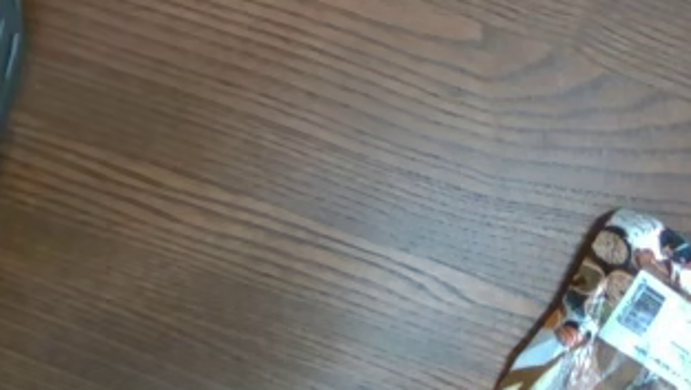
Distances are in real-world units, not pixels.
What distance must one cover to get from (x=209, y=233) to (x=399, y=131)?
110 mm

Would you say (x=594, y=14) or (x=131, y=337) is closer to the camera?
(x=131, y=337)

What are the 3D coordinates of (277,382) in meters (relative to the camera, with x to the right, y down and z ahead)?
(-0.035, 0.096, 0.361)

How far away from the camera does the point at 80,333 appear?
355 mm

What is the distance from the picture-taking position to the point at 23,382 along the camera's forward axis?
0.352m

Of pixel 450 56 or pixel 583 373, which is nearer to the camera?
pixel 583 373

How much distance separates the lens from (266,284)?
36.4 centimetres

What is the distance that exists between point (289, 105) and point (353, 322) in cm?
11.5

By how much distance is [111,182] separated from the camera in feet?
1.185

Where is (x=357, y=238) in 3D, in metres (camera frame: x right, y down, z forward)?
(0.006, 0.023, 0.369)

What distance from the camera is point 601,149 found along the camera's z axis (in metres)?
0.381

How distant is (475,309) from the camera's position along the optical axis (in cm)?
37.1

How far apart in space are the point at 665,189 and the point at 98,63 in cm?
29.8

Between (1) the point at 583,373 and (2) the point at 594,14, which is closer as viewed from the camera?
(1) the point at 583,373

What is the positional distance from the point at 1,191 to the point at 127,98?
7.9 cm

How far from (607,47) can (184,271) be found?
24.6cm

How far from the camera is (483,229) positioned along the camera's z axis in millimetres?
374

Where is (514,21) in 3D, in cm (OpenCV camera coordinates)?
(8.6, -8.7, 38.2)

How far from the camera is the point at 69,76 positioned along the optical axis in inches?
14.28

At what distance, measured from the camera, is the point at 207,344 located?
14.17 inches

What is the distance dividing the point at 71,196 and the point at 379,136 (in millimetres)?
158
